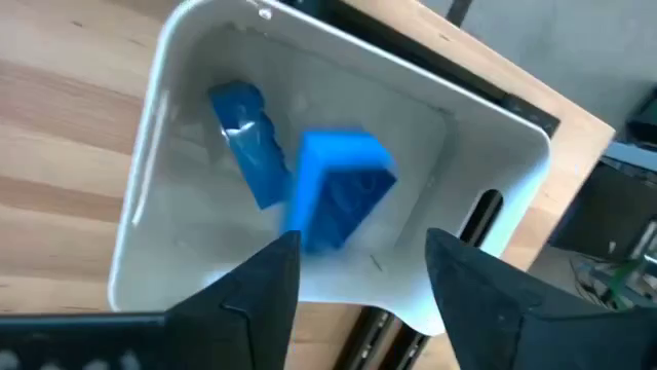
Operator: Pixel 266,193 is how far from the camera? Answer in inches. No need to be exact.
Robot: About 7 inches from the camera.
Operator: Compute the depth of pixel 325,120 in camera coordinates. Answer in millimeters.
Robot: The camera is 213 millimeters from pixel 325,120.
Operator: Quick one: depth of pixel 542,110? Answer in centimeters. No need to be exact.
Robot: It's 25 centimeters away.
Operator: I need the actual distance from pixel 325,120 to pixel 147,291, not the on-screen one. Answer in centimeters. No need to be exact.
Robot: My estimate is 14 centimeters.
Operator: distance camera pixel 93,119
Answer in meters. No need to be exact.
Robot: Maybe 0.17 meters.
